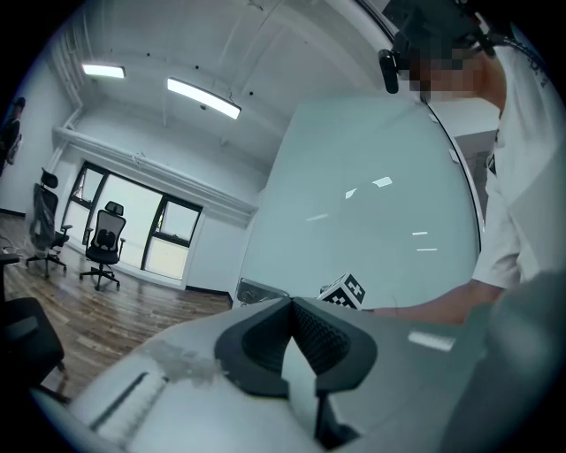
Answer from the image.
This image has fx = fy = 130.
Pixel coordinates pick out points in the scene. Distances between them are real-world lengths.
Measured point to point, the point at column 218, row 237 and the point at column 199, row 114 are 2.39 m apart.
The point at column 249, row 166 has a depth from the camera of 2.78 m.
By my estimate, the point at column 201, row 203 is 2.27 m from the camera.
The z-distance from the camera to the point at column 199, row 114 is 1.75 m.
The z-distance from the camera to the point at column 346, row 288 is 0.20 m.
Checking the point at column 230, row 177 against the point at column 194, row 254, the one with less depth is the point at column 194, row 254.
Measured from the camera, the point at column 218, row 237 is 2.44 m away.
